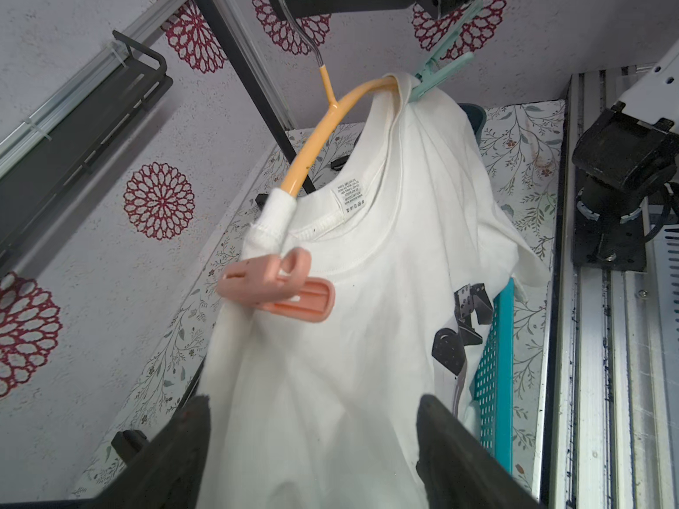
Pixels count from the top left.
<question>I'd like the distance from the camera to the teal basket at (492, 379). Give it in millimeters.</question>
<answer>about 310 mm</answer>
<question>For the teal basket at (492, 379), what's the left/right correction for the gripper (millimeters)?</question>
<answer>right by 184 mm</answer>
